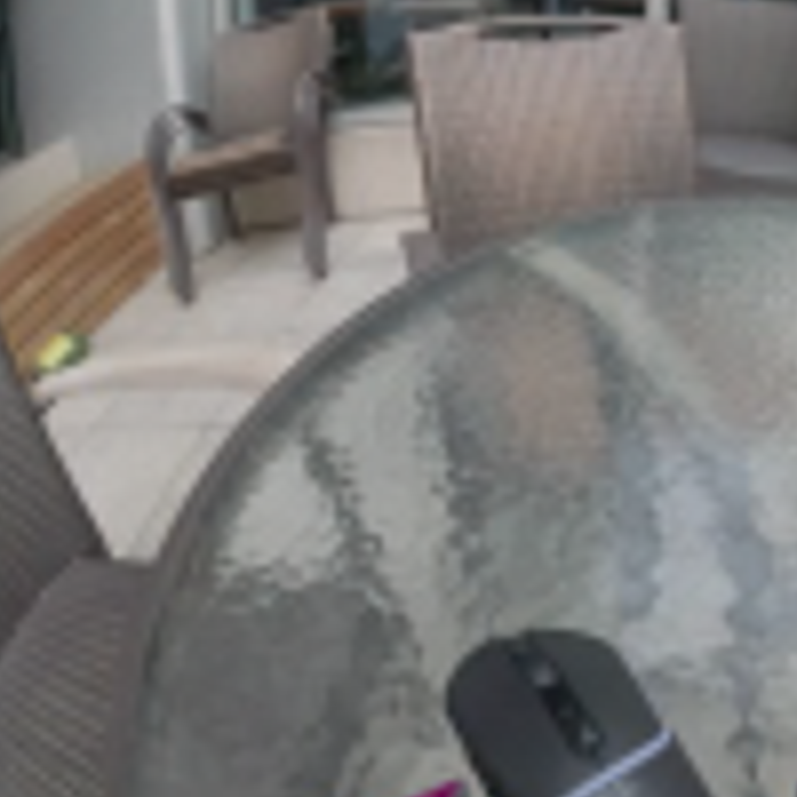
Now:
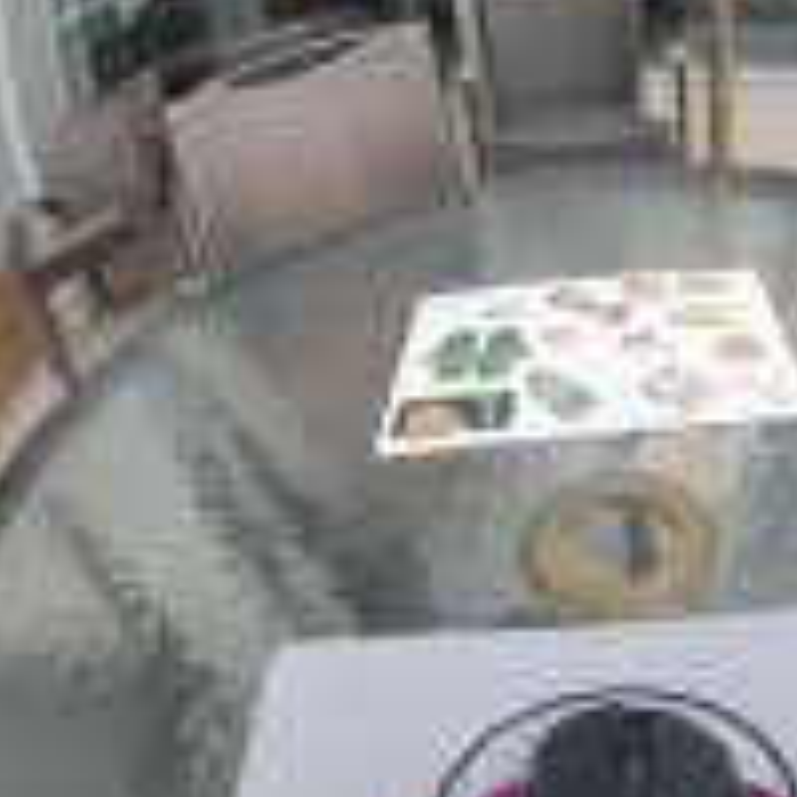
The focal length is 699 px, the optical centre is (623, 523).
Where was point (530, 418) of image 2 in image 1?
out of view
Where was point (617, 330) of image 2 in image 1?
out of view
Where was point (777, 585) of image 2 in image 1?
out of view
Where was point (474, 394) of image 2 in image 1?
out of view
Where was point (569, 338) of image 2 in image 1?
out of view
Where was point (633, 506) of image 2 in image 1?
out of view
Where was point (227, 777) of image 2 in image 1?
out of view
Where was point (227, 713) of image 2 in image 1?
out of view
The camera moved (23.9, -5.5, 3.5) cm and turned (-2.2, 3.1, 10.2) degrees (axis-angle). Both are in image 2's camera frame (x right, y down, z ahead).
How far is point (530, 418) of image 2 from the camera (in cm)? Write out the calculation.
In image 1: out of view, so can't triangulate
Depth ~ 33.5 cm
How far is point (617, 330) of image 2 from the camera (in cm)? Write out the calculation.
In image 1: out of view, so can't triangulate
Depth ~ 38.6 cm
